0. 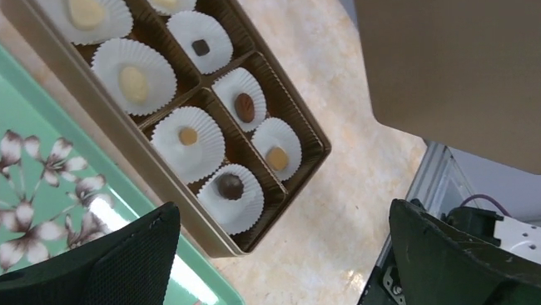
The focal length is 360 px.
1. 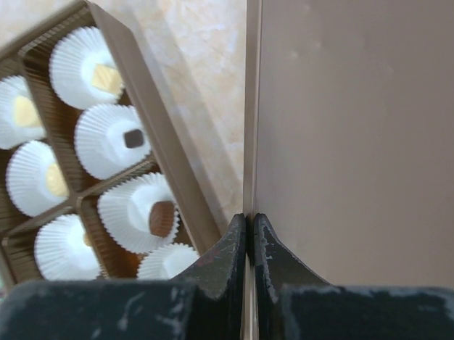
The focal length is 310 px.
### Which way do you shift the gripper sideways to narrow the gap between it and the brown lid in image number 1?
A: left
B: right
A

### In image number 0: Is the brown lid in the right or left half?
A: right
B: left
A

